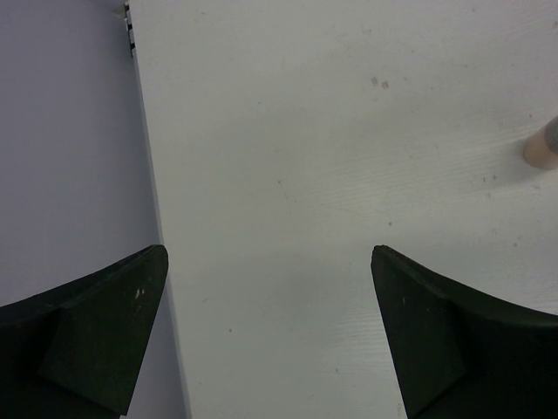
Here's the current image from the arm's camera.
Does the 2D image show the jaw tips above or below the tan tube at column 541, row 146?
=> below
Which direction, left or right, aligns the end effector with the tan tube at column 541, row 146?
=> right
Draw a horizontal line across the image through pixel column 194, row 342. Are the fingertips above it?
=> yes
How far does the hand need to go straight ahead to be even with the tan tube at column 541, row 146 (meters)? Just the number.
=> 0.101
